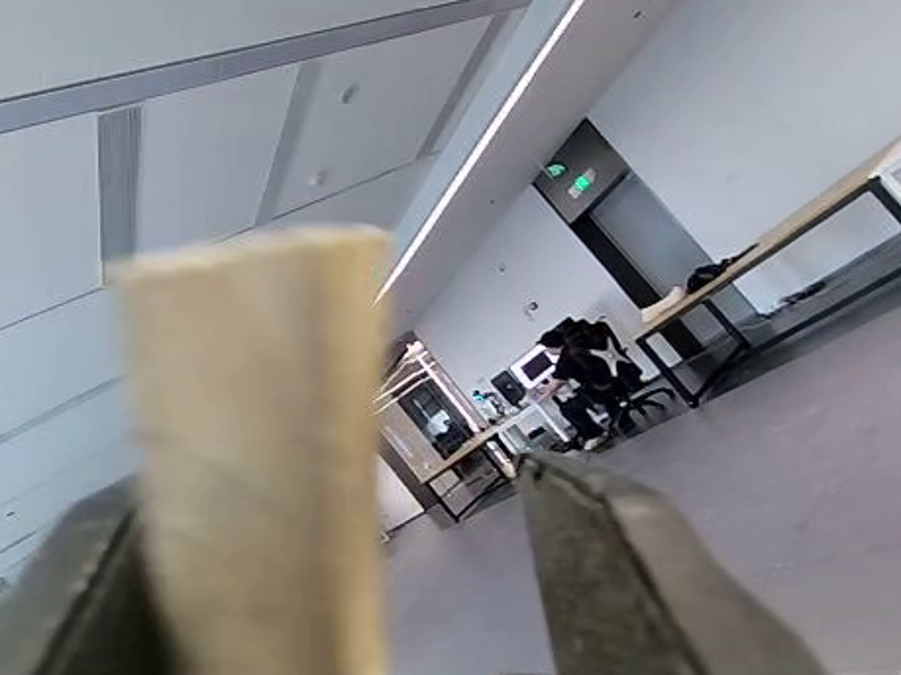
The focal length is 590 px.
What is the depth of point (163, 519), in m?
0.070
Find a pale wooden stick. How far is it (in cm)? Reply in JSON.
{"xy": [254, 334], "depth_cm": 6.6}
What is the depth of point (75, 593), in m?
0.065
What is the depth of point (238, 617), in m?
0.069
